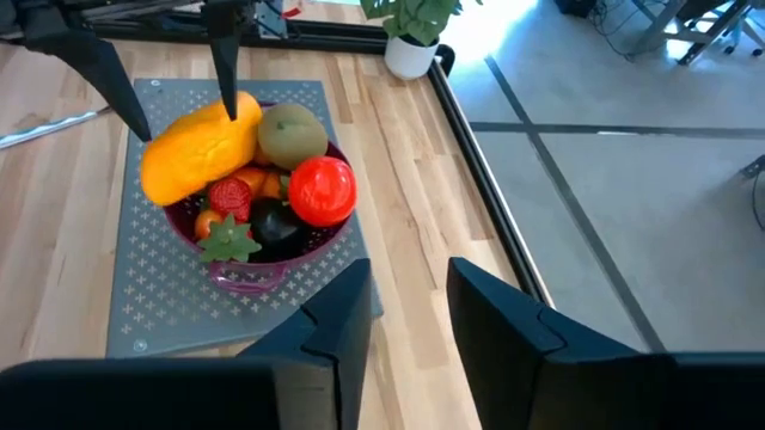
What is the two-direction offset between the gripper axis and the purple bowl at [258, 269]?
left 3.8 in and down 3.1 in
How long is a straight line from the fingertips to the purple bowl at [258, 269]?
7.6 in
